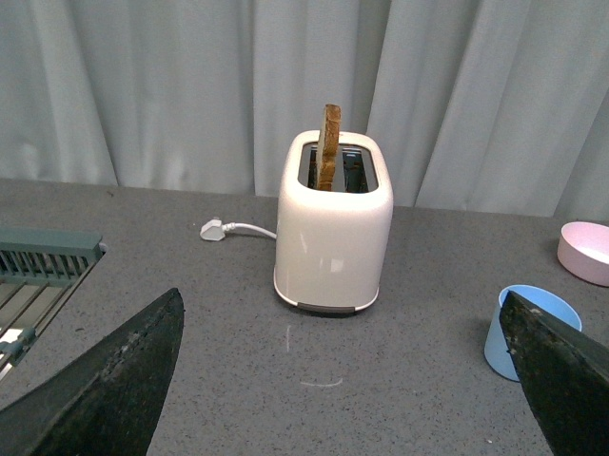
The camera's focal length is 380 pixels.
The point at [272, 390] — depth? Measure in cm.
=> 39.1 centimetres.
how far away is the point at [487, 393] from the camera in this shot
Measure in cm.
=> 40.1 centimetres.
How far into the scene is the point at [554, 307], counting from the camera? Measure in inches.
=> 16.0 inches.
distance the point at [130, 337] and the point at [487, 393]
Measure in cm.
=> 42.5 centimetres.
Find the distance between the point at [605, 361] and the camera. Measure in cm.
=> 7.2 centimetres.
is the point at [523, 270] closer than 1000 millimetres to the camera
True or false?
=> True.
